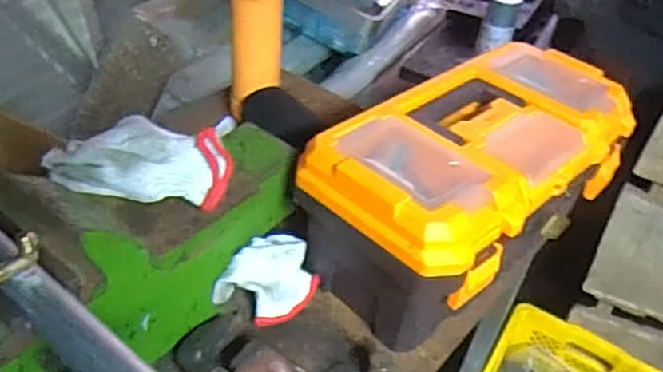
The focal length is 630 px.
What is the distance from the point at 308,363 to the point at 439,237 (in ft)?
0.67

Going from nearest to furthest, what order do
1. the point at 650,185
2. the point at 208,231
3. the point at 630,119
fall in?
the point at 208,231, the point at 630,119, the point at 650,185

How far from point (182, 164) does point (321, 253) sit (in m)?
0.19

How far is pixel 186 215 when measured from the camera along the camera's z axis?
1.894 feet

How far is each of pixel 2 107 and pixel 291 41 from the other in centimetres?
79.6

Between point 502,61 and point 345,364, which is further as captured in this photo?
point 502,61

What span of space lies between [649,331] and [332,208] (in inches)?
36.55

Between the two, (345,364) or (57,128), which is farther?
(57,128)

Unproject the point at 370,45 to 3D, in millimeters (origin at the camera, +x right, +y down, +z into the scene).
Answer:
(98, -358, 1598)

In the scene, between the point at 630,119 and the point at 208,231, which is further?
the point at 630,119

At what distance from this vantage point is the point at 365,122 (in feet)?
2.17

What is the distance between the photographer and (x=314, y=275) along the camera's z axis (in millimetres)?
714

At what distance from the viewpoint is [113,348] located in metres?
0.38

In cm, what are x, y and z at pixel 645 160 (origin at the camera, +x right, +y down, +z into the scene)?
(55.4, -4.4, 110.8)

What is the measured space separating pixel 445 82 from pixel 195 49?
0.93m

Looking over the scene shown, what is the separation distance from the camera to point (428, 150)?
639 mm

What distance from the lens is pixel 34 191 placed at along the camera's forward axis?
50.2cm

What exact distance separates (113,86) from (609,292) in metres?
1.26

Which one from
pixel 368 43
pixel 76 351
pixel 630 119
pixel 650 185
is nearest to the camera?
pixel 76 351

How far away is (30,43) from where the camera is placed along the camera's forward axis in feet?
6.41

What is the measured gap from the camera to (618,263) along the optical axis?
1.21m

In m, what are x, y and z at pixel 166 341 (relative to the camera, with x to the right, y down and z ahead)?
(-0.164, 0.155, 0.625)

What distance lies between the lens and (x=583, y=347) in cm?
124.9
